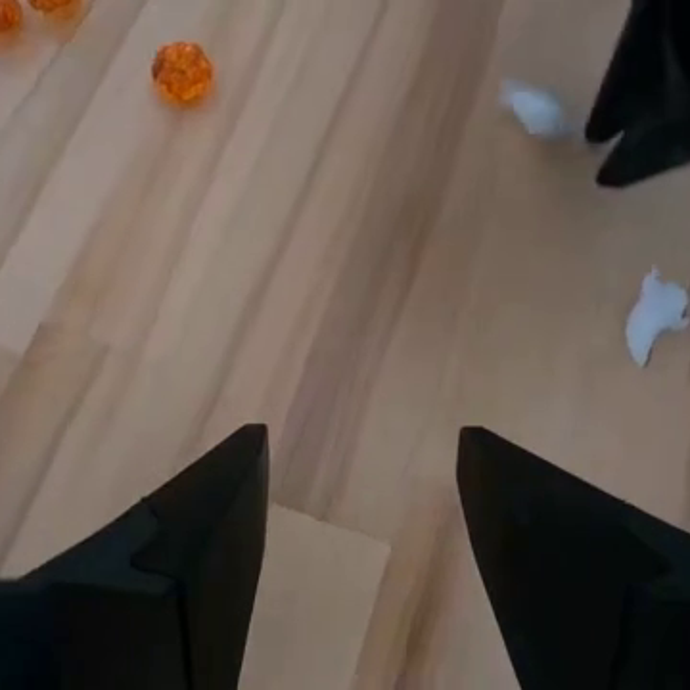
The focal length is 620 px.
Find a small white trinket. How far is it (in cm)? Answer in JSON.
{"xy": [656, 315], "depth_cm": 22.6}
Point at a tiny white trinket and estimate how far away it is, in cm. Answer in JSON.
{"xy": [533, 104], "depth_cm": 26.1}
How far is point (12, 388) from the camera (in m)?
0.21
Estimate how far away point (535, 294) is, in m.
0.23
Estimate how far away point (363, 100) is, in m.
0.25
